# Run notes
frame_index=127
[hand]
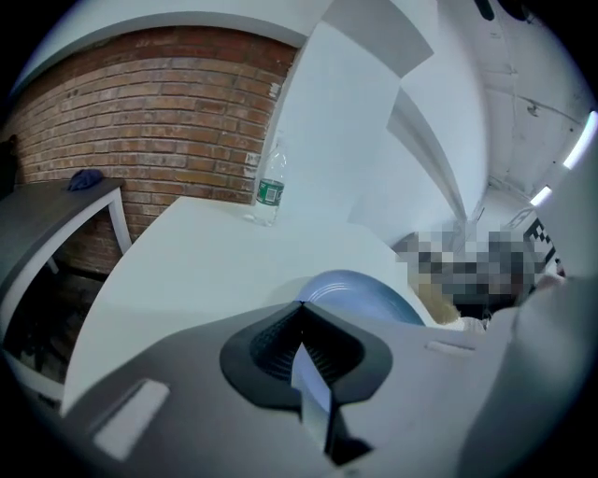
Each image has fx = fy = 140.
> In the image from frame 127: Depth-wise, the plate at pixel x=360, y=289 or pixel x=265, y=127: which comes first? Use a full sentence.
When the plate at pixel x=360, y=289 and pixel x=265, y=127 are compared by distance to the camera, the closer is the plate at pixel x=360, y=289.
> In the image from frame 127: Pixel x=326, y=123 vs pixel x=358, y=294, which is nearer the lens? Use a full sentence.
When pixel x=326, y=123 and pixel x=358, y=294 are compared by distance to the camera, the closer is pixel x=358, y=294.
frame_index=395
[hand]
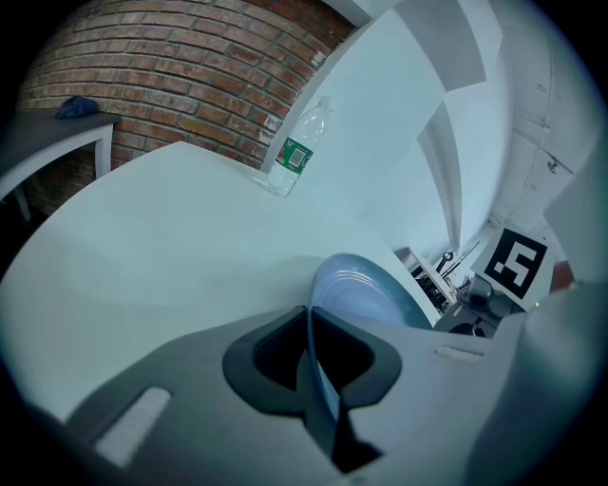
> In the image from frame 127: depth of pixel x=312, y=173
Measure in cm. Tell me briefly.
Measured from the camera, pixel x=312, y=173 is 48 centimetres away.
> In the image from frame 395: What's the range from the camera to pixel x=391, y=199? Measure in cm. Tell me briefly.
The camera sees pixel x=391, y=199 at a depth of 90 centimetres.
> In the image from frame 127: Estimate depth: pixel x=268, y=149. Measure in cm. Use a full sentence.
Relative to the camera, pixel x=268, y=149 sits at a depth of 42 centimetres.
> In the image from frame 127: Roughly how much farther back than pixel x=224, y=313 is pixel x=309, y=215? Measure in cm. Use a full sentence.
Relative to the camera, pixel x=309, y=215 is deeper than pixel x=224, y=313 by 41 centimetres.
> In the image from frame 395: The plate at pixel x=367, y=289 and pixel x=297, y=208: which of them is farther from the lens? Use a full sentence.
Of the plate at pixel x=367, y=289 and pixel x=297, y=208, the more distant from the viewpoint is pixel x=297, y=208.
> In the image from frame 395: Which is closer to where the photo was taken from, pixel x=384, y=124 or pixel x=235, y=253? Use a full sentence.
For pixel x=384, y=124 versus pixel x=235, y=253, closer to the camera is pixel x=235, y=253.
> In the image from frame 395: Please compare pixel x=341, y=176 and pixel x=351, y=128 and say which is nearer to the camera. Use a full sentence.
Of pixel x=341, y=176 and pixel x=351, y=128, nearest the camera position is pixel x=351, y=128.
